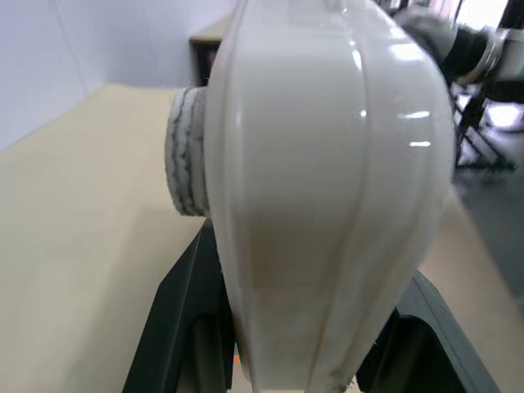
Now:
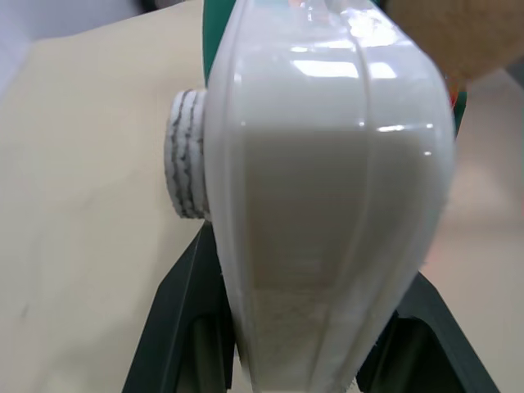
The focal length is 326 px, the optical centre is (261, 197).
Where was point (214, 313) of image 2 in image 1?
on the gripper
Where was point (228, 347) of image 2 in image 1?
on the gripper
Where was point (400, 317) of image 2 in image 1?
on the gripper
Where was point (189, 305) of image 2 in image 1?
on the gripper
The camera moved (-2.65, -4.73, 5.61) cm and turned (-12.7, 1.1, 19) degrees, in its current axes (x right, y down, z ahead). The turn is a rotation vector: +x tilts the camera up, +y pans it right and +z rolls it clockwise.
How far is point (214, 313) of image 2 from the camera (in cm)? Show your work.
Match in image 1: it moves with the camera, so can't triangulate
Estimated depth ≈ 5.8 cm
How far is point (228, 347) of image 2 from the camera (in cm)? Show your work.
Match in image 1: it moves with the camera, so can't triangulate
Estimated depth ≈ 6.5 cm
